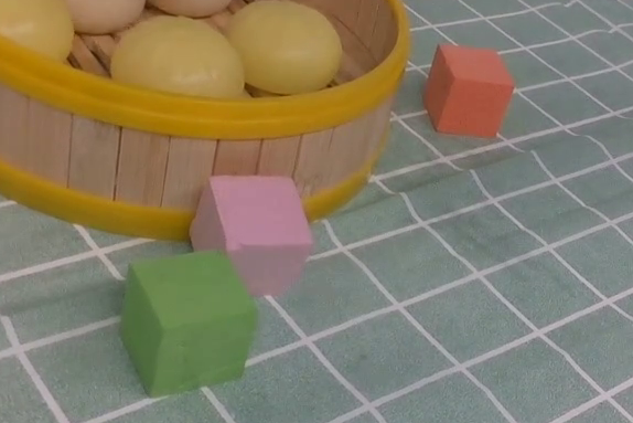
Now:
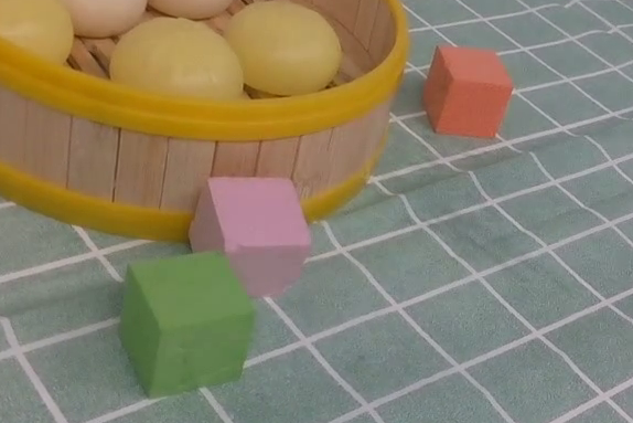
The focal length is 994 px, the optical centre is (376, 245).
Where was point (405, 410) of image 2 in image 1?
[406, 409]
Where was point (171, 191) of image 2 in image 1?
[172, 190]
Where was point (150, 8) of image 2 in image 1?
[150, 6]
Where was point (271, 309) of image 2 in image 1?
[273, 308]
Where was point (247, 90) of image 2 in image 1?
[248, 88]
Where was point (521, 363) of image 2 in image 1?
[522, 362]
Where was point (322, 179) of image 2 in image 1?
[323, 178]
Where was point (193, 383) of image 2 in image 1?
[194, 382]
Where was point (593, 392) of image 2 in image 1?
[595, 391]
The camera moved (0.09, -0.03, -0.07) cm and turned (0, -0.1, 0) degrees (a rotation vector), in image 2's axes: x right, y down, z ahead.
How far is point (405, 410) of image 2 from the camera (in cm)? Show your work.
In image 1: (406, 409)
Lens distortion: small
With the camera's turn undone = (406, 409) rotated by (0, 0.1, 0) degrees = (408, 409)
Disparity in x = 408 − 405 = 3 px, too small to triangulate
Estimated depth ≈ 36.7 cm
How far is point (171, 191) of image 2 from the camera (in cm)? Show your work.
In image 1: (172, 190)
Lens distortion: small
With the camera's turn undone = (172, 190) rotated by (0, 0.1, 0) degrees = (174, 190)
Disparity in x = 174 − 171 = 3 px, too small to triangulate
Estimated depth ≈ 39.5 cm
